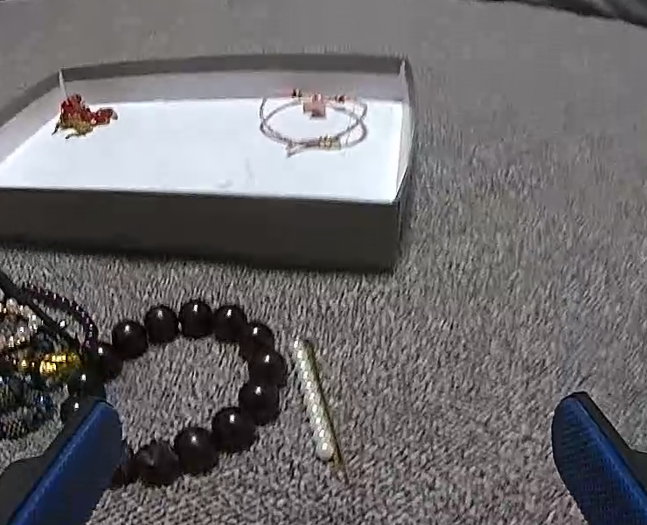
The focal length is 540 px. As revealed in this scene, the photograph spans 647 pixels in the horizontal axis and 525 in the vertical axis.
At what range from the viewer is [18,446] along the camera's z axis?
16.7 centimetres

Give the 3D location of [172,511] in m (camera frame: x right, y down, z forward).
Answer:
(-0.048, 0.078, 0.152)

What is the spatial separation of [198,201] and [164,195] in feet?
0.053

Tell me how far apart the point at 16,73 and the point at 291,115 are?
357mm

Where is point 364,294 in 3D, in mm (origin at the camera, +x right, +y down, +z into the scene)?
(17, 14, 229)

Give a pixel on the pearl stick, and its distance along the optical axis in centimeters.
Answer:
(319,405), 18.1 centimeters

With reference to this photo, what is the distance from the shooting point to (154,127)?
1.208 feet

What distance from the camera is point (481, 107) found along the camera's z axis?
0.378 meters

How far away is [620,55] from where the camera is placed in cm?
49.8

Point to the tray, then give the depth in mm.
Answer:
[161,216], 236 mm

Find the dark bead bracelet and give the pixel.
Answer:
(187, 388)

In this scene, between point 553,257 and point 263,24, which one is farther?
point 263,24

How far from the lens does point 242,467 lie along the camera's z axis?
6.49 inches

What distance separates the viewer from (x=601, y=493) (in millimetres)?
83

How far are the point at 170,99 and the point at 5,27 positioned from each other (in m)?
0.495

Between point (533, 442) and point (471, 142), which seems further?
point (471, 142)

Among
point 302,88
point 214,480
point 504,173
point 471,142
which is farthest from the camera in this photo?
point 302,88

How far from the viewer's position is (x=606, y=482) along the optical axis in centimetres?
8.2

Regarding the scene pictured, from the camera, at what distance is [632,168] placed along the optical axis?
313mm

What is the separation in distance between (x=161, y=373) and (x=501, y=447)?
0.419 feet
